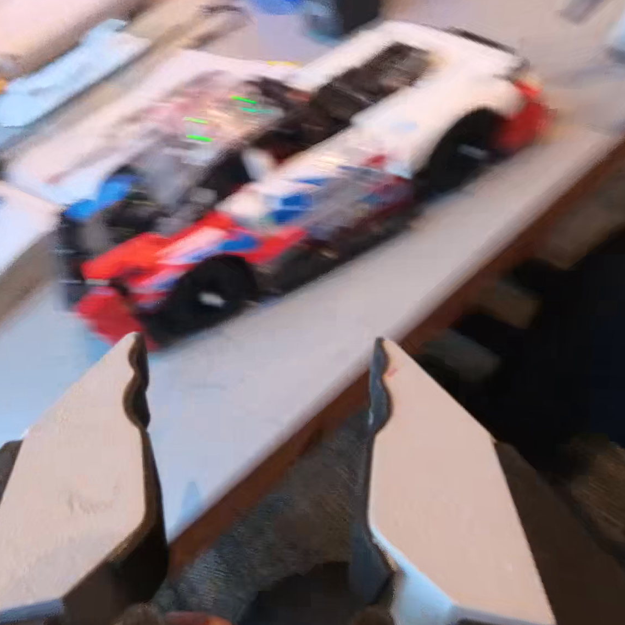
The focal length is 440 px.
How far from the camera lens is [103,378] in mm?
102

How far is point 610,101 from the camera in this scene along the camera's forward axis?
1.005 feet

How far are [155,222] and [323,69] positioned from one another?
0.162 meters

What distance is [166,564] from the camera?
0.072 meters

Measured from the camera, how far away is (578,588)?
0.063 meters

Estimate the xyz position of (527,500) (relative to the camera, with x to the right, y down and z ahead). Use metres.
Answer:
(0.037, 0.033, 0.078)

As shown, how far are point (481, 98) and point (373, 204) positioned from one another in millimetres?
71

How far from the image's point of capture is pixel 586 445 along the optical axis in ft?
2.699

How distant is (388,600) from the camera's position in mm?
66

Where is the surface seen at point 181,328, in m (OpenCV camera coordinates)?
(-0.076, 0.011, 0.247)

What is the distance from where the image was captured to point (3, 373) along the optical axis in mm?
272

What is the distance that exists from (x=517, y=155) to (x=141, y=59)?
0.546 m

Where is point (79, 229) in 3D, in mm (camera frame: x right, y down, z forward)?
(-141, -48, 261)

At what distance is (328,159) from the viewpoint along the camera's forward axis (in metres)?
0.248

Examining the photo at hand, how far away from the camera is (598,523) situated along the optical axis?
0.736 meters
